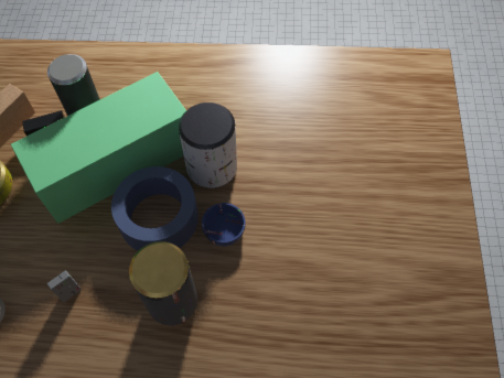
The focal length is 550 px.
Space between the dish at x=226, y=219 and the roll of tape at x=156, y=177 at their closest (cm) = 1.0
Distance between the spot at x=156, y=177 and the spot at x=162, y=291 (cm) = 20.2
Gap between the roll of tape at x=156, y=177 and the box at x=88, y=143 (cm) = 1.4
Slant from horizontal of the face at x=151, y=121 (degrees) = 0
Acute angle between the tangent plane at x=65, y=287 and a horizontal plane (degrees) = 89
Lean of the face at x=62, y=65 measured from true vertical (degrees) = 90
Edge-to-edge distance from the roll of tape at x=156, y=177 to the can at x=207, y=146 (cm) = 1.7
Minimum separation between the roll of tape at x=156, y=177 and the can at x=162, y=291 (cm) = 3.4
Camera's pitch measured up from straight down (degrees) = 29
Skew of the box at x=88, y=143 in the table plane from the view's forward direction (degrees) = 57
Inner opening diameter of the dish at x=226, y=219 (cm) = 5.4
